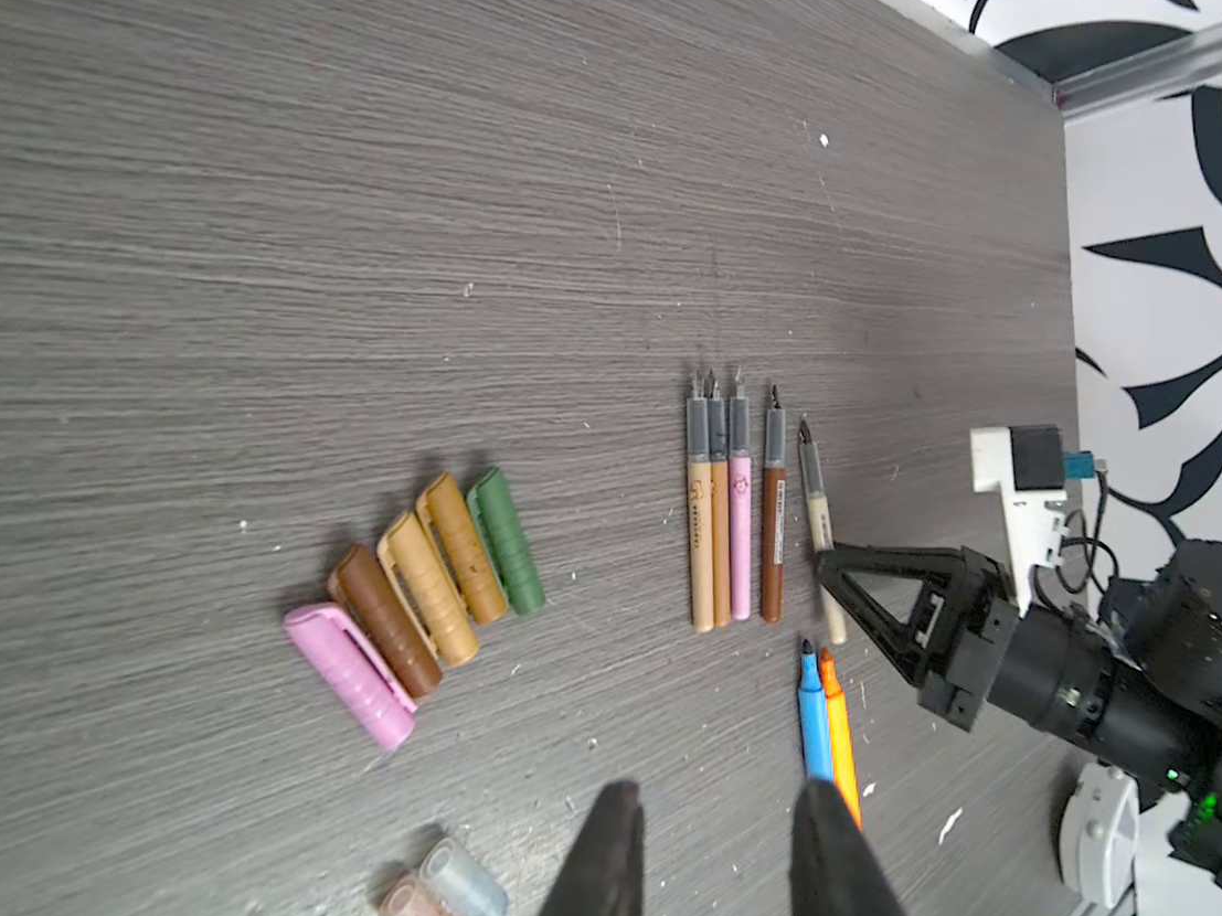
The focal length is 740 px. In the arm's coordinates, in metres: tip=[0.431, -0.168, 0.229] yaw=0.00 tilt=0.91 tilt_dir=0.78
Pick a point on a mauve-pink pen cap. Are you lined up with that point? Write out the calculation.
Mauve-pink pen cap: pixel (329, 636)
Spot straight below the gripper: (270, 630)
Error right in the picture ~ 0.015 m
Error up in the picture ~ -0.002 m
Picture right, in the arm's axes = (cos(yaw), sin(yaw)) = (cos(0.00), sin(0.00)) = (1.000, 0.000)
Picture up, in the arm's axes = (-sin(yaw), cos(yaw)) = (0.000, 1.000)
Move = error right * picture right + error up * picture up = 0.015 * (1.000, 0.000) + (-0.002) * (0.000, 1.000) = (0.015, -0.002) m
Target = tip + move = (0.431, -0.168) + (0.015, -0.002) = (0.446, -0.170) m
Distance to move = sqrt(0.015**2 + (-0.002)**2) = 0.015 m
Lined up (within 0.02 m)? 0.015 < 0.02, so yes
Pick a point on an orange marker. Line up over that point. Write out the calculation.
Orange marker: pixel (837, 700)
Spot straight below the gripper: (270, 630)
Error right in the picture ~ 0.295 m
Error up in the picture ~ -0.067 m
Picture right, in the arm's axes = (cos(yaw), sin(yaw)) = (cos(0.00), sin(0.00)) = (1.000, 0.000)
Picture up, in the arm's axes = (-sin(yaw), cos(yaw)) = (0.000, 1.000)
Move = error right * picture right + error up * picture up = 0.295 * (1.000, 0.000) + (-0.067) * (0.000, 1.000) = (0.295, -0.067) m
Target = tip + move = (0.431, -0.168) + (0.295, -0.067) = (0.726, -0.235) m
Distance to move = sqrt(0.295**2 + (-0.067)**2) = 0.303 m
Lined up to begin with (within 0.02 m)? 0.303 >= 0.02, so no
